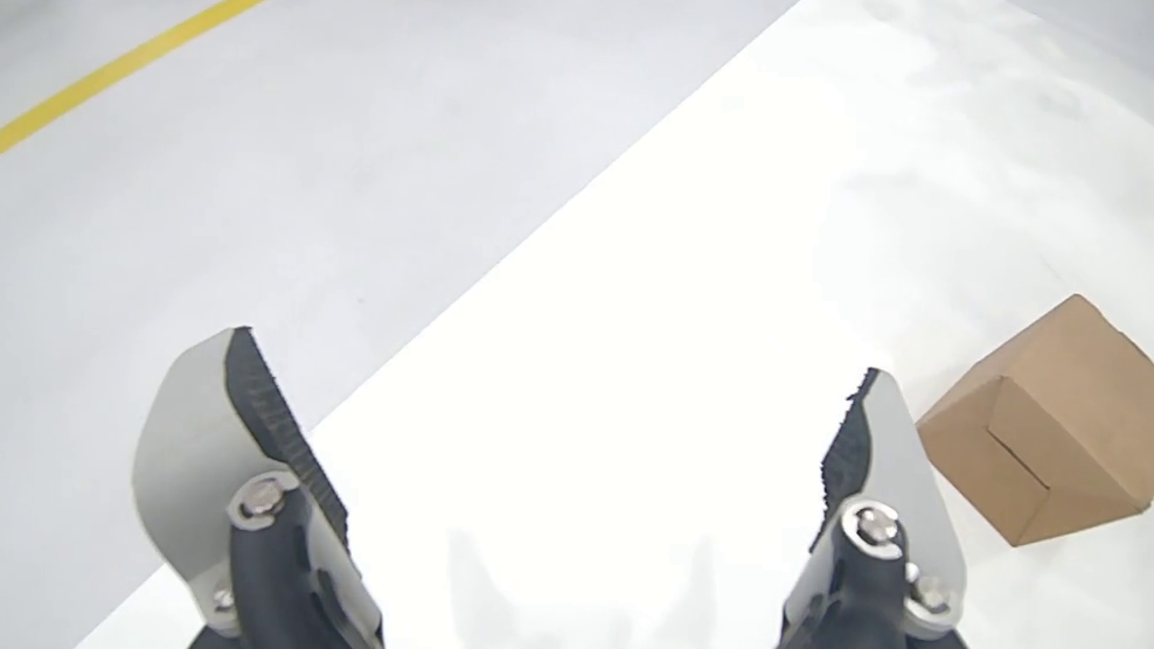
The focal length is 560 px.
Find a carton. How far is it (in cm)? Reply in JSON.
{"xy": [1061, 421], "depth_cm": 23.7}
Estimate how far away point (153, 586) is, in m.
0.253
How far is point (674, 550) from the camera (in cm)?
27.8
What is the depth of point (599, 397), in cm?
31.6
